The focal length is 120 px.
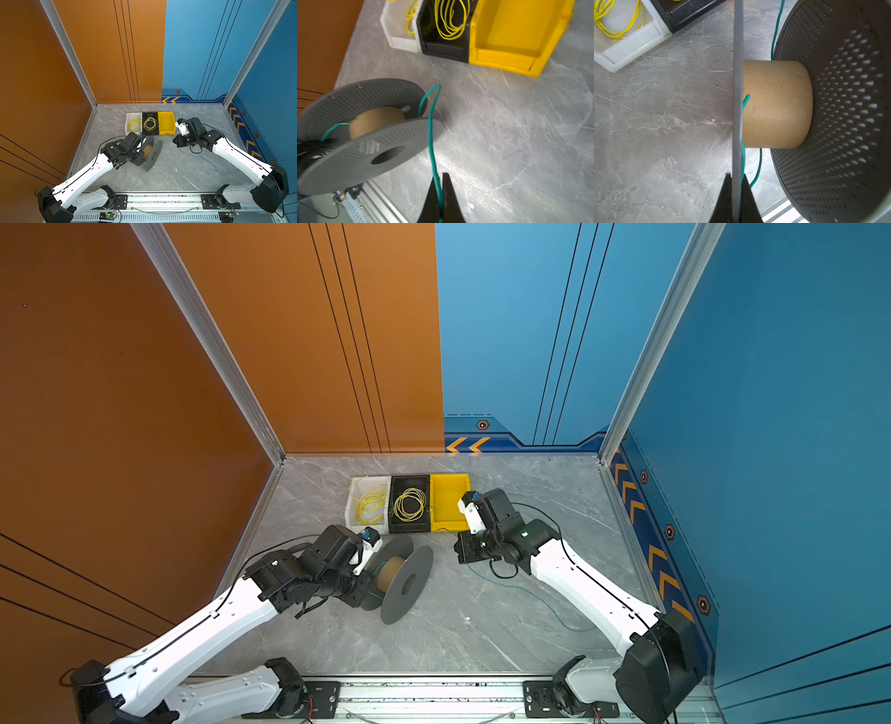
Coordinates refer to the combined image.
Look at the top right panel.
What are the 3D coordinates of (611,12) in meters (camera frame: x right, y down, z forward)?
(-0.253, -0.178, 0.222)

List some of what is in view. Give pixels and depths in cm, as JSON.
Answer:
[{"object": "brown cardboard core", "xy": [776, 104], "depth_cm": 10.0}]

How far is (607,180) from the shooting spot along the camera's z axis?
22.3cm

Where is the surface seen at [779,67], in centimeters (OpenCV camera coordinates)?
(3.1, -3.6, 10.9)

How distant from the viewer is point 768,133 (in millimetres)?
107

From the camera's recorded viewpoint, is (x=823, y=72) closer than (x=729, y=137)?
Yes

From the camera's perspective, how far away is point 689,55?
0.241 metres

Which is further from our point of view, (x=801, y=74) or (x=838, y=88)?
(x=801, y=74)

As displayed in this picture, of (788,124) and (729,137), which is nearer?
(788,124)

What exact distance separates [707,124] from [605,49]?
0.211 meters

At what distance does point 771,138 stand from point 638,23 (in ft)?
1.015

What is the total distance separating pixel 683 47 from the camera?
9.42 inches

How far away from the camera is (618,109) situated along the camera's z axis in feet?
0.742

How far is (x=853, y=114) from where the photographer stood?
69mm

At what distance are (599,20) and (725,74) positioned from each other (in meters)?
0.242

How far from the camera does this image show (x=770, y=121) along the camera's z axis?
10.2 centimetres

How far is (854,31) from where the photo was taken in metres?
0.074

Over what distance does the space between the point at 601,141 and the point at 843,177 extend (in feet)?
1.175
